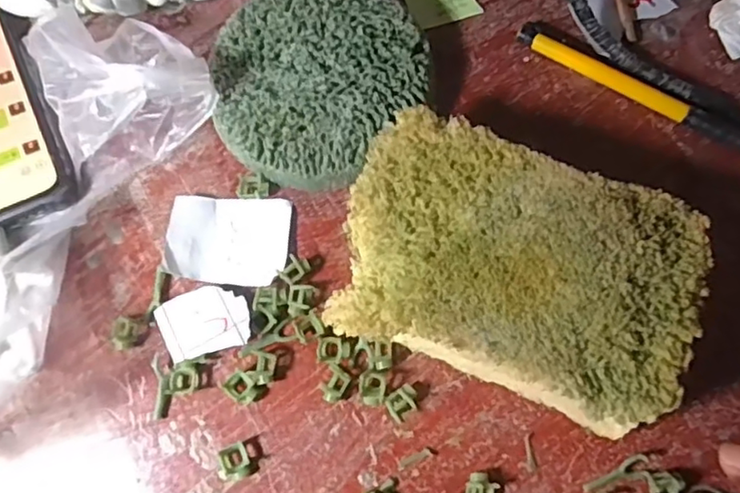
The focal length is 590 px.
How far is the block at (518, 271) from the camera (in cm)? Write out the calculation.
Opposite edges: (349, 206), (701, 335)
True size ≈ 15.3 cm
Apparent size = √((701 - 349)² + (335 - 206)²) = 375 px
Depth = focal length · true size / apparent size = 590 · 15.3 / 375 = 24.1 cm
